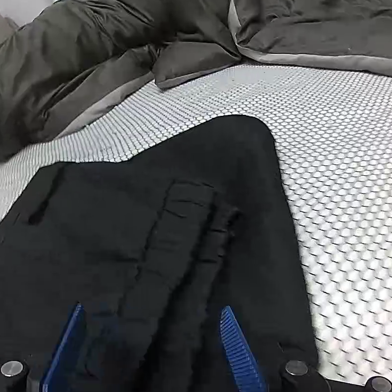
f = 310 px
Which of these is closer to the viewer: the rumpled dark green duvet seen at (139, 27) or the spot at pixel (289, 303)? The spot at pixel (289, 303).
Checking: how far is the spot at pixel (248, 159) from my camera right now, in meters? Around 0.278 meters.
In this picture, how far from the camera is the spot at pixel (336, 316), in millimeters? Around 171 millimeters.
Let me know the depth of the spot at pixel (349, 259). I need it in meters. Around 0.198 meters.
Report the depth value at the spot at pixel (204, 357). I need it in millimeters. Around 161 millimeters.
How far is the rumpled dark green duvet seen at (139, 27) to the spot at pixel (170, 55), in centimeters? Around 14.0 centimeters.
